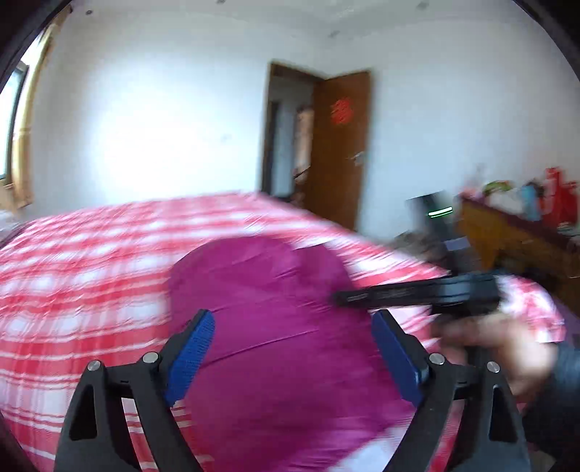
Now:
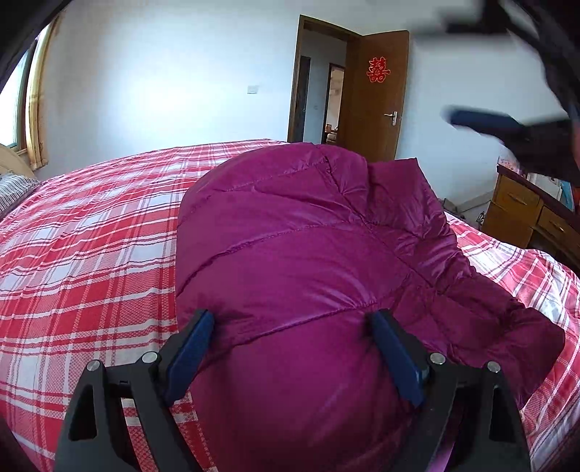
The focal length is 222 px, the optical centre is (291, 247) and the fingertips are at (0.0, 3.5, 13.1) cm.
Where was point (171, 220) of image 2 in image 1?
[160, 284]
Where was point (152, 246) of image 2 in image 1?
[148, 307]
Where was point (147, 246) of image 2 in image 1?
[143, 306]
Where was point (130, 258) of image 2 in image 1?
[131, 317]
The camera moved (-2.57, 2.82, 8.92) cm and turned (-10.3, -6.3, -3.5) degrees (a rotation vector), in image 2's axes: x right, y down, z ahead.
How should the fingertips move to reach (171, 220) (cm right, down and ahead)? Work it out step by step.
Match in image 1: (160, 284)
Lens distortion: too large to triangulate
Depth ~ 30.8 cm
Right of the camera ~ -18.7 cm
Down from the camera ~ -4.1 cm
From the fingertips = (right, down, depth) - fingertips = (-18.7, -4.1, 30.8) - (0.0, 3.5, 13.1) = (-18.7, -7.6, 17.7) cm
Is that point where the fingertips would close? no
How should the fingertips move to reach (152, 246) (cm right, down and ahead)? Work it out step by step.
Match in image 1: (148, 307)
Lens distortion: too large to triangulate
Depth ~ 24.9 cm
Right of the camera ~ -18.1 cm
Down from the camera ~ -0.1 cm
From the fingertips = (right, down, depth) - fingertips = (-18.1, -0.1, 24.9) - (0.0, 3.5, 13.1) = (-18.1, -3.6, 11.8) cm
Is that point where the fingertips would close? no
